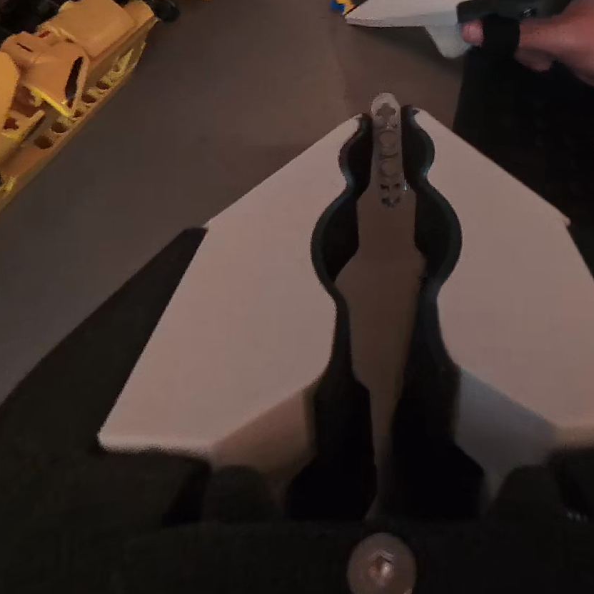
between the surface at <339, 264> and the surface at <269, 134> which is further from camera
the surface at <269, 134>
Report the depth value at the surface at <510, 435>. Answer in cm. A rough figure will do.
~7 centimetres
Could you estimate how far the surface at <394, 390> is from the camera (cm)? A rough figure will do.
~22 centimetres
